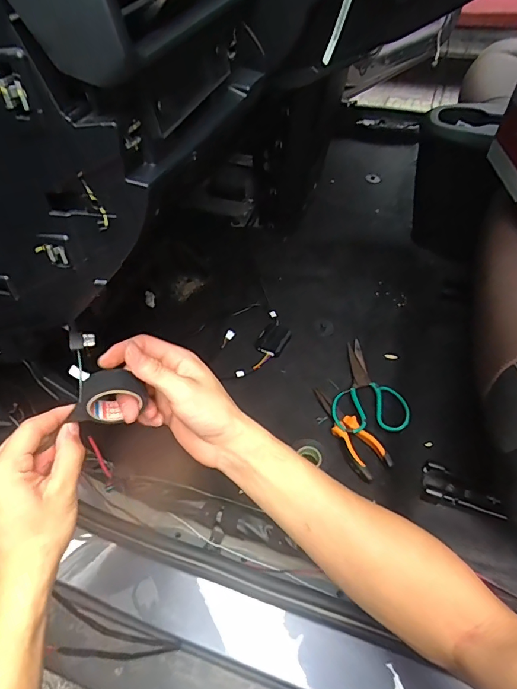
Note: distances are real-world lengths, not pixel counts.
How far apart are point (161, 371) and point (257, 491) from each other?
0.13 meters

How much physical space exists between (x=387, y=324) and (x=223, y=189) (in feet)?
1.43

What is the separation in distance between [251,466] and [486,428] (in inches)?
9.64

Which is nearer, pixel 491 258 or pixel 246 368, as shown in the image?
pixel 491 258

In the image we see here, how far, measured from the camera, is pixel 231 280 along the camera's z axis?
2.980 feet

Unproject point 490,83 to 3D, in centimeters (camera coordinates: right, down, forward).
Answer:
(53.5, -60.4, 100.3)

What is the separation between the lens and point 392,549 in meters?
0.34

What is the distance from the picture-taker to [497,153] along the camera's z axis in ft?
1.82

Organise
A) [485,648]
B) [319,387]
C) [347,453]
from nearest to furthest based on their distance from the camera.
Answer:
[485,648] < [347,453] < [319,387]

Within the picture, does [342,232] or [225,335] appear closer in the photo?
[225,335]

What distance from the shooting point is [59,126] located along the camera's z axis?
0.21 metres

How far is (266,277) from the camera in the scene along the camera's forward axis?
87.3cm

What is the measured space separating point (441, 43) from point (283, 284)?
157.2cm

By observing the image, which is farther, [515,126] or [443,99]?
[443,99]

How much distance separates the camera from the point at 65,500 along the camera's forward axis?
1.061 feet

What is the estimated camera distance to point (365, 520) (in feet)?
1.15

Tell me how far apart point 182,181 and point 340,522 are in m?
0.76

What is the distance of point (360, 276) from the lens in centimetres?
93.5

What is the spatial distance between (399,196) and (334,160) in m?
0.29

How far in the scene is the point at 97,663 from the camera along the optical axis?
54.0 centimetres

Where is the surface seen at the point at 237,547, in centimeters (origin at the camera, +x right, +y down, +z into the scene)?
(-2.7, 25.6, 54.7)

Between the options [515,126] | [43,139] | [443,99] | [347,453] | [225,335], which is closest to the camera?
[43,139]

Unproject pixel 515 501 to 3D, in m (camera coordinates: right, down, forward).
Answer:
(0.247, 0.150, 0.416)
